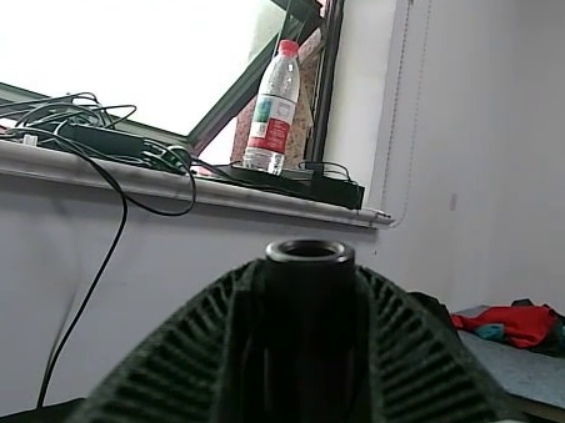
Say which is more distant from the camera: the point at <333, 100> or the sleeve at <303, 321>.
the point at <333, 100>
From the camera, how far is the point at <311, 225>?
41 inches
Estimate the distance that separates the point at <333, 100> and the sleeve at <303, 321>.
51 inches
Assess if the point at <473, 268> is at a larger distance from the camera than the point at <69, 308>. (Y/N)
Y
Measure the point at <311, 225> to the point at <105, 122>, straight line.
19 inches
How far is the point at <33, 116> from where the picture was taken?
24 inches
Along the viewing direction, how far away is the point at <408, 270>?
61 inches
